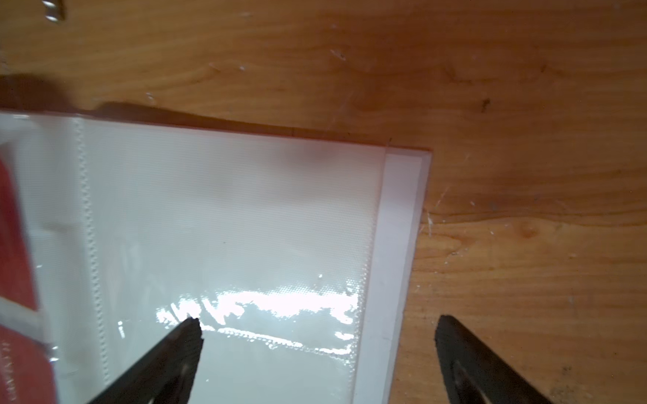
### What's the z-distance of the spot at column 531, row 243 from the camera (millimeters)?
Maybe 131 mm.

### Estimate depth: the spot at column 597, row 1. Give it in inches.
4.1 in, roughly.

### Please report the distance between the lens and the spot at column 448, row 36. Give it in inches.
Depth: 4.6 in.

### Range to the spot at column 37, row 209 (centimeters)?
Looks like 16.1 cm.

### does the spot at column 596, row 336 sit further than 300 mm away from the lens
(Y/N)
N.

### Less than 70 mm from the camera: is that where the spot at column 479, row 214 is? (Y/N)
N.

